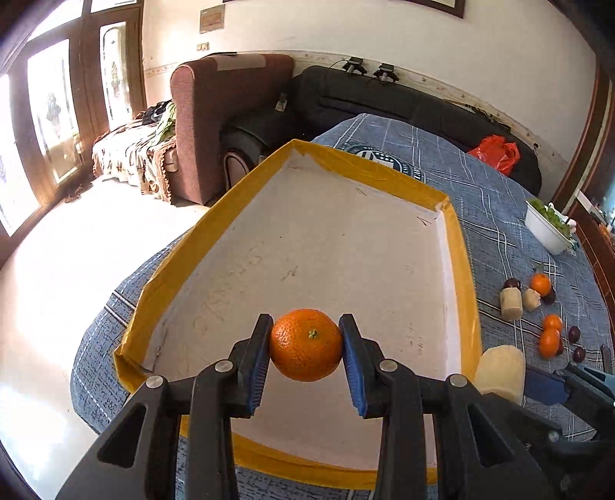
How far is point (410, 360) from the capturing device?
16.2 cm

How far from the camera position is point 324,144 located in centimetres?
39.8

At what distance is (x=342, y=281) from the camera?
20.5cm

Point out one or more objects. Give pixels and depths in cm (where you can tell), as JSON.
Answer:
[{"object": "cream chunk", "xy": [500, 369]}, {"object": "brown armchair", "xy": [215, 115], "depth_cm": 105.3}, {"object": "yellow-rimmed tray", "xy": [459, 269], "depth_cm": 20.1}, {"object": "red bag", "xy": [496, 152], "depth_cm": 79.1}]

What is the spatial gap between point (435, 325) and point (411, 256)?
0.083 meters

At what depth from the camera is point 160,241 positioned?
1213mm

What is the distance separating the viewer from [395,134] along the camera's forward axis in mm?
511

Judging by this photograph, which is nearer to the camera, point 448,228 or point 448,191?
point 448,228

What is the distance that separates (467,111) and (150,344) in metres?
1.832

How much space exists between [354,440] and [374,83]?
1.691 meters

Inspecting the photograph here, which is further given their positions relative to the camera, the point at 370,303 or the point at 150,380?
the point at 370,303

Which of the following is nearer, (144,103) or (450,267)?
(450,267)

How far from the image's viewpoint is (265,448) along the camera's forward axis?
102 mm

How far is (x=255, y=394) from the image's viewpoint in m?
0.074

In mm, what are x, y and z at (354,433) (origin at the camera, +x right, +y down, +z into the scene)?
(31, 115, 123)

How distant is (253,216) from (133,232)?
4.833 feet

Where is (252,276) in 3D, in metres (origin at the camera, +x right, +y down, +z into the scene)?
(-0.045, 0.014, 0.192)

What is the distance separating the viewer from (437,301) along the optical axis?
0.204 m
